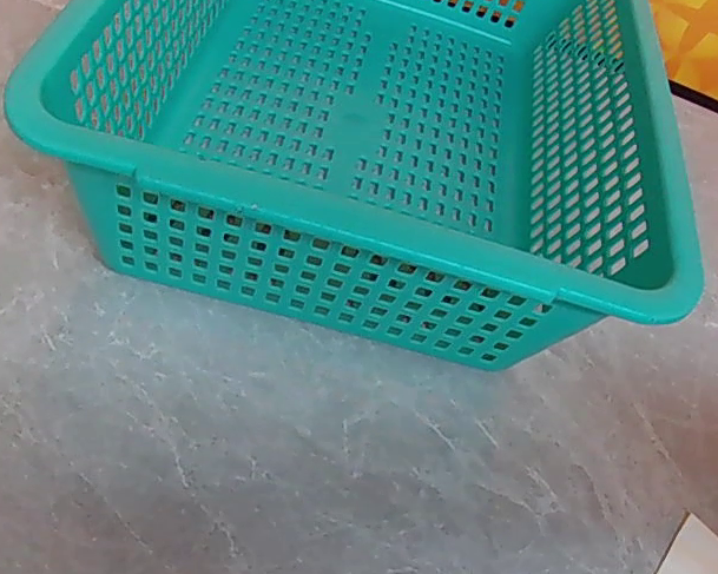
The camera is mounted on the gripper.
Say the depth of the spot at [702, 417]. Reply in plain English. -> The distance from the camera to the spot at [702, 417] is 37.6 centimeters.
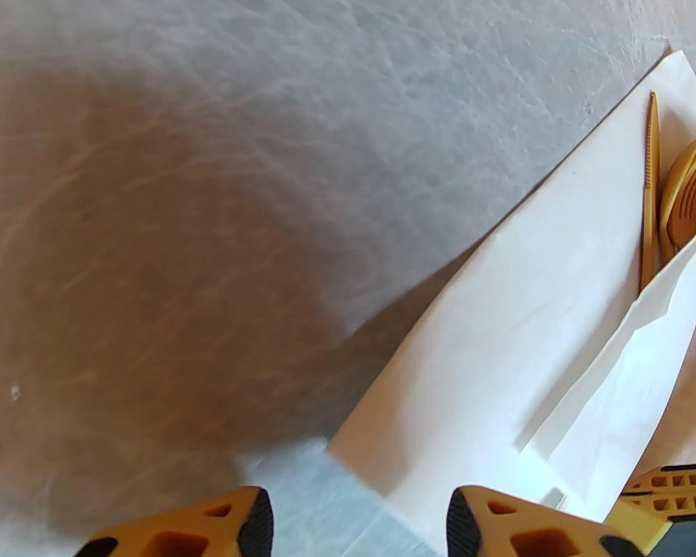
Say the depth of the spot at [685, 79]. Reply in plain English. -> The distance from the camera to the spot at [685, 79] is 14.7 centimeters.
